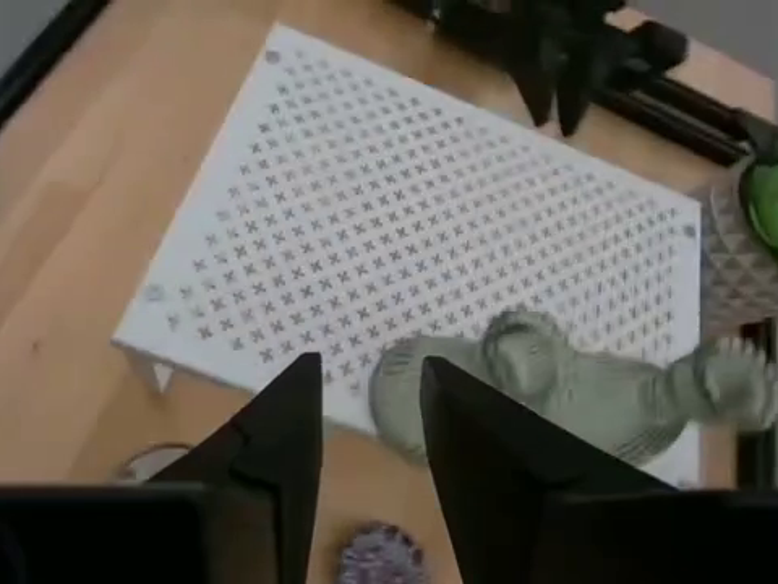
**Question:** Given the gripper's current pointing direction, how far ahead of the fingertips is the white perforated box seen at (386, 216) in centimeters? Round it. Return JSON.
**Answer:** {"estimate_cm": 21}

**Question:** Give me the side offset to the white perforated box, measured from the fingertips. Give it in centimeters. Round it. Return JSON. Count right as positive.
**Answer:** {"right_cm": 2}

